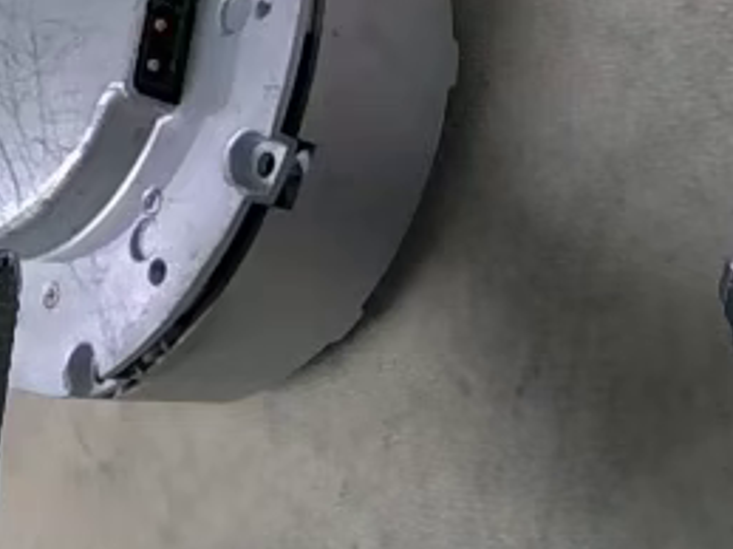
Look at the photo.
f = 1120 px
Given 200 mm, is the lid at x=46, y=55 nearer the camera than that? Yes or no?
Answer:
yes
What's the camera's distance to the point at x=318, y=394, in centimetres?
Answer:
About 14.1 cm.
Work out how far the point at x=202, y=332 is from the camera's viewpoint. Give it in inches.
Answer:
Its depth is about 4.6 in.
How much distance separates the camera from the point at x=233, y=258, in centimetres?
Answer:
Roughly 11.2 cm.
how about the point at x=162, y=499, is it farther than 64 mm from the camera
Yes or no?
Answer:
yes
